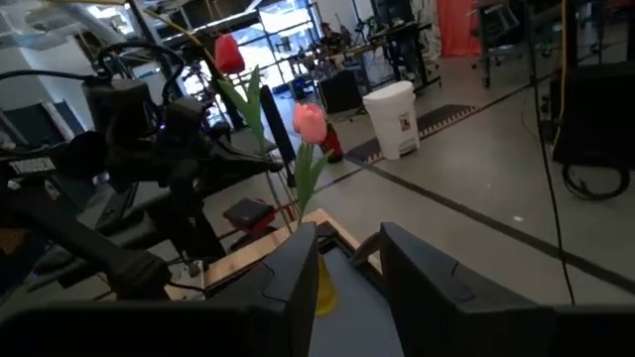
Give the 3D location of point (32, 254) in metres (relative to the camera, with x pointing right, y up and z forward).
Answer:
(-2.897, -0.748, 3.206)

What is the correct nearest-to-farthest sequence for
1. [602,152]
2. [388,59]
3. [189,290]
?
[189,290], [602,152], [388,59]

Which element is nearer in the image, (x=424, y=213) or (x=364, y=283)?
(x=364, y=283)

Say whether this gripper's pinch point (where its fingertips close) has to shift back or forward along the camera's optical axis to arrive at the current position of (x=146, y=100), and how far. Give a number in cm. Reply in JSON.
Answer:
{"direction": "forward", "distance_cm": 28.9}

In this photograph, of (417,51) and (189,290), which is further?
(417,51)

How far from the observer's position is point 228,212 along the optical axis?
2280 millimetres

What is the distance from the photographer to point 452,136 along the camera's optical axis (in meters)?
2.987

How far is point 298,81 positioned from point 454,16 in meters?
2.685

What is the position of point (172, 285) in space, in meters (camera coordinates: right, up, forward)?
(-0.302, -0.214, 0.653)

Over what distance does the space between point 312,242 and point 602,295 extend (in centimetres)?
168.5

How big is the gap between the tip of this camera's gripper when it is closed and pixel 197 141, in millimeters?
367

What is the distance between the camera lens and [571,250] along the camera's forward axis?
149.4 cm

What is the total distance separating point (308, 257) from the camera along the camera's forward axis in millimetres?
77

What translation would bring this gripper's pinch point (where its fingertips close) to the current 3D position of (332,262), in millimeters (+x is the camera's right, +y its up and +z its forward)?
(14, -143, 523)

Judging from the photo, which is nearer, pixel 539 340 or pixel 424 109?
pixel 539 340

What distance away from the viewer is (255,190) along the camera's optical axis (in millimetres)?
3134

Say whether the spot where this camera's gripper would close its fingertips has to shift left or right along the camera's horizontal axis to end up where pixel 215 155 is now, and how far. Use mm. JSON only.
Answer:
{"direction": "left", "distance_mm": 143}

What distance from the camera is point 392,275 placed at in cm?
8.7

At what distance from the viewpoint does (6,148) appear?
46.8cm

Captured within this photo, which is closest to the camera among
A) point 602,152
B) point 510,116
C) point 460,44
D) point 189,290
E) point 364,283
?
point 364,283

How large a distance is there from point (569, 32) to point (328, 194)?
1945 mm

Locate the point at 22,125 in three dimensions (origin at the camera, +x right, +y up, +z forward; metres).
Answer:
(-4.281, 0.785, 4.582)

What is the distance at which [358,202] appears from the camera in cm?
249.2

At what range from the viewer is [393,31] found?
4.140m

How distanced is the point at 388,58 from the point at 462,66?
4.552ft

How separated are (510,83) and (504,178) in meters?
2.110

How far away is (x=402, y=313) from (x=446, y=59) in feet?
20.640
